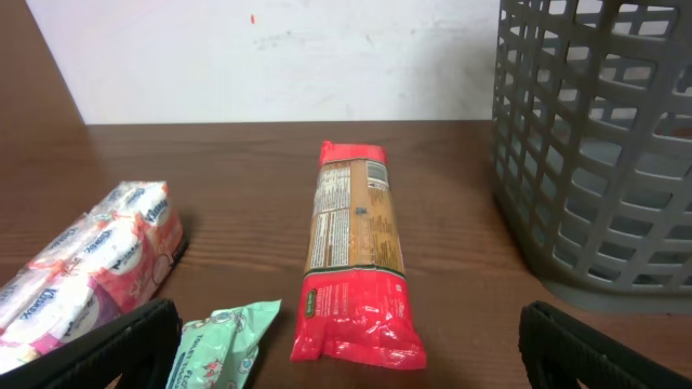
From the viewpoint of this photo, point x=92, y=131 is 625 millimetres away.
From the viewpoint of this photo, point x=321, y=313 is 250 millimetres away.
From the viewpoint of this photo, point x=463, y=250 is 343 millimetres away.
From the viewpoint of this photo, point x=256, y=168 is 494 millimetres away.
From the viewpoint of this photo, point x=45, y=81 is 571 millimetres away.
From the viewpoint of this photo, point x=376, y=354 is 242 millimetres away.
The distance from point x=92, y=131 to point x=463, y=250 is 660 millimetres.
